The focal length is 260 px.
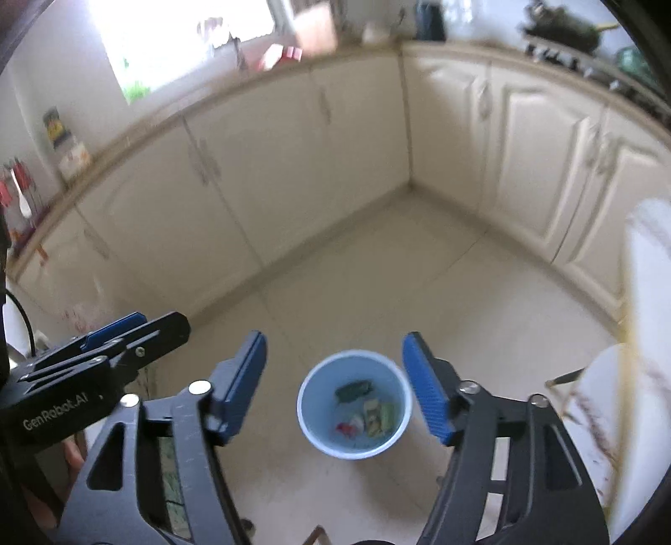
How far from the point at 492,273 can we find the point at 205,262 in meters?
1.049

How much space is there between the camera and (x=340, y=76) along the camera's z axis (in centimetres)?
74.7

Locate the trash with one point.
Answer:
[369, 412]

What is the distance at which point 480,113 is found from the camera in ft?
2.333

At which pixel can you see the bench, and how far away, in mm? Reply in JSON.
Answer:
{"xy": [176, 112], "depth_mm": 558}

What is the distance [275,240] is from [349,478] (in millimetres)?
868

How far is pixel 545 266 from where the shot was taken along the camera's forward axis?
2.462 feet

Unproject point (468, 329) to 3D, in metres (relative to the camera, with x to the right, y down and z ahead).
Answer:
(0.409, 0.186, 0.694)

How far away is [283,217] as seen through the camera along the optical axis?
3.192 ft

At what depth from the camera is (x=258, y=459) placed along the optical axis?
553 mm

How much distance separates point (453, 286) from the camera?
2.640ft

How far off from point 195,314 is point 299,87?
947 mm

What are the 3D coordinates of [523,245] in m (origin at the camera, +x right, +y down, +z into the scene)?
(0.768, -0.090, 0.839)

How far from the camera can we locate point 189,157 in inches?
25.82

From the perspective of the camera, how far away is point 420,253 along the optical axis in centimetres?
93.0

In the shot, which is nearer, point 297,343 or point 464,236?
point 297,343

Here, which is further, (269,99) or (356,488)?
(269,99)

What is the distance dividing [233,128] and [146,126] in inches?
11.26

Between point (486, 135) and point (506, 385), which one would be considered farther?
point (486, 135)
